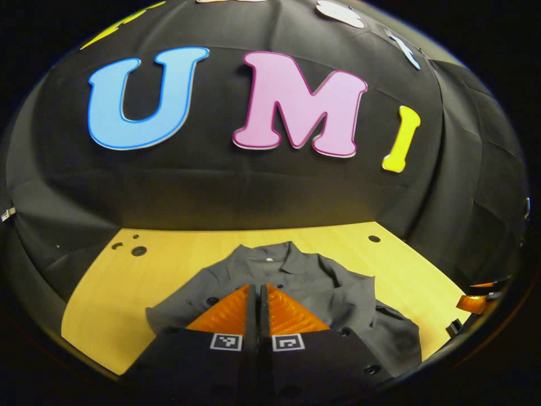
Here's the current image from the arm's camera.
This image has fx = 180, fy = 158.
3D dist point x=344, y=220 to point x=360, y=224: 12 cm
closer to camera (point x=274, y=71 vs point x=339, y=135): point x=274, y=71
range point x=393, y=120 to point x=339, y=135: 28 cm
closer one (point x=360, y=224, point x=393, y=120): point x=393, y=120
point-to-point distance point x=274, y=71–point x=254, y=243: 55 cm
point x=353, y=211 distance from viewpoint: 65 cm
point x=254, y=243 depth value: 55 cm
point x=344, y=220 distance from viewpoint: 68 cm
